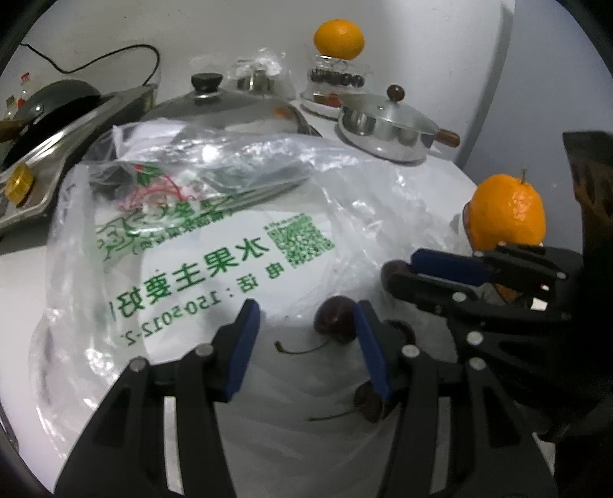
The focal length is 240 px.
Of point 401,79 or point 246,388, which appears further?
point 401,79

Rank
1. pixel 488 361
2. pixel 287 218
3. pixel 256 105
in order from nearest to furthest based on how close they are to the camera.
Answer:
pixel 488 361
pixel 287 218
pixel 256 105

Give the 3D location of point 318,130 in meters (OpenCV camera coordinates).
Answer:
(0.023, -0.198, 0.359)

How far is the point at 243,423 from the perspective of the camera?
0.313ft

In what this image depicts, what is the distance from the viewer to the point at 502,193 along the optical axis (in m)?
0.149

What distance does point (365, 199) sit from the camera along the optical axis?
176 millimetres

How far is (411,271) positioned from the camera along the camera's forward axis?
0.479 feet

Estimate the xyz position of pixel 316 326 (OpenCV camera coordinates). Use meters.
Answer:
(0.006, 0.044, 0.127)

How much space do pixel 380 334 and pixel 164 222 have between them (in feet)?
0.575

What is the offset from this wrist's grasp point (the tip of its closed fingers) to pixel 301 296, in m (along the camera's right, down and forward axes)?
(-0.002, -0.002, 0.025)

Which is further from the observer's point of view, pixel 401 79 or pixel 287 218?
pixel 401 79

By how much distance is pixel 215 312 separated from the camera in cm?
13.8

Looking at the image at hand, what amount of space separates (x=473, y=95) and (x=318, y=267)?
835 mm

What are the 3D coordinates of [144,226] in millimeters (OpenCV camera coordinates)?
(-129, -17, 156)

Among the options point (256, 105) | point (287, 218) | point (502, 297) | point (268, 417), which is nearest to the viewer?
point (268, 417)

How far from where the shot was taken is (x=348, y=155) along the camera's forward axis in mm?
166

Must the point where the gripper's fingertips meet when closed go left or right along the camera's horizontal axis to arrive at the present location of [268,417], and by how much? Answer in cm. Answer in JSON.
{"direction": "left", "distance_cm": 1.9}

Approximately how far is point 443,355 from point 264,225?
174mm

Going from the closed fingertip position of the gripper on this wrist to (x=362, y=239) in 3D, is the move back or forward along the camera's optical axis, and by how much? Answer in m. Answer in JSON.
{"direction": "forward", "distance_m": 0.056}

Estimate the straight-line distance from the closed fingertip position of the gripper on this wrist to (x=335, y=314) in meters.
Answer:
0.018

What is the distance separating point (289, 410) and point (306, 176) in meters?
0.163

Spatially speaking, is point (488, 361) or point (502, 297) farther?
point (502, 297)

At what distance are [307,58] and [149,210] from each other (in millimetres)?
502

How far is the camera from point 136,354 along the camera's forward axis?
0.107 metres

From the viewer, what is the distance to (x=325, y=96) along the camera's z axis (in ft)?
1.256

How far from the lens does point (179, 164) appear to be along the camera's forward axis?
0.514ft
